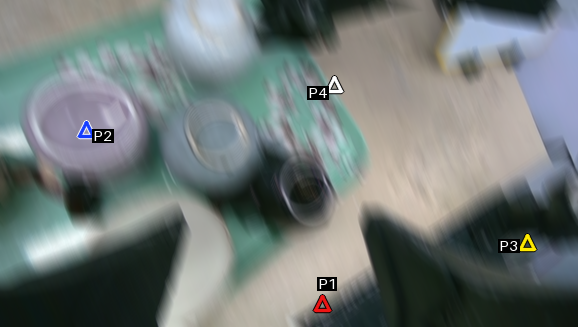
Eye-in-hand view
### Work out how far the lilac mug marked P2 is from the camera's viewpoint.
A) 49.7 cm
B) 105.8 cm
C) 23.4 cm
C) 23.4 cm

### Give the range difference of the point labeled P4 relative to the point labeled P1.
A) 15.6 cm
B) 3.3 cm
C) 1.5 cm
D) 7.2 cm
D) 7.2 cm

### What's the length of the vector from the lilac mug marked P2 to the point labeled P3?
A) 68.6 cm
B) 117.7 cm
A) 68.6 cm

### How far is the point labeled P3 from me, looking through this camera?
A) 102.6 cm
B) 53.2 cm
B) 53.2 cm

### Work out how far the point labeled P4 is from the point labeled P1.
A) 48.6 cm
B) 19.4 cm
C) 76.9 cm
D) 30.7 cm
D) 30.7 cm

